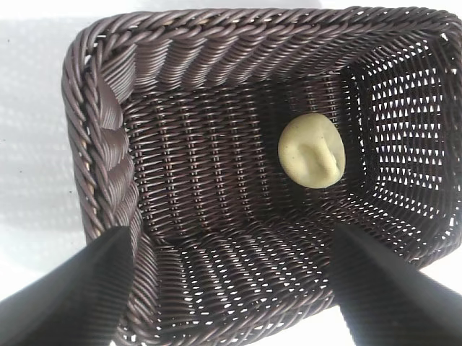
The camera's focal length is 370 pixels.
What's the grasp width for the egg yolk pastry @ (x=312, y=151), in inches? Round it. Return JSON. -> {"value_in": 2}
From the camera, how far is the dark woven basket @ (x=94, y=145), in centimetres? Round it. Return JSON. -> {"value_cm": 18}
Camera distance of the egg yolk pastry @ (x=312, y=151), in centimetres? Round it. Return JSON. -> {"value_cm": 32}
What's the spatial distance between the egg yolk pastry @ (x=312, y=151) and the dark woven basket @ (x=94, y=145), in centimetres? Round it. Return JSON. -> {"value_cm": 19}
